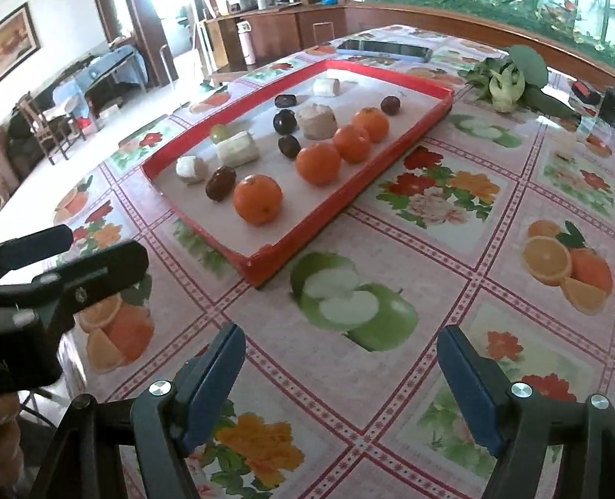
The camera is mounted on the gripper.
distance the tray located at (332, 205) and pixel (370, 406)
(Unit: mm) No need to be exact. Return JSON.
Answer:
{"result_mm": 128}
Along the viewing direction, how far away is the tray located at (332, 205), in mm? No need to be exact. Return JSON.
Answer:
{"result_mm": 200}
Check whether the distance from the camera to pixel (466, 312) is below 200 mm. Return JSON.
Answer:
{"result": true}
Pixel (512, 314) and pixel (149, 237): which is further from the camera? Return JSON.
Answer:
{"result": "pixel (149, 237)"}
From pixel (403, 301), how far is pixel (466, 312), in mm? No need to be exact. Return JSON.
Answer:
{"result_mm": 40}
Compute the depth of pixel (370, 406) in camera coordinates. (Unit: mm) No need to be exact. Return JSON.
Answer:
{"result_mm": 138}
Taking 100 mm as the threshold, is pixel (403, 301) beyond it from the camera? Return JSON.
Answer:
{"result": true}
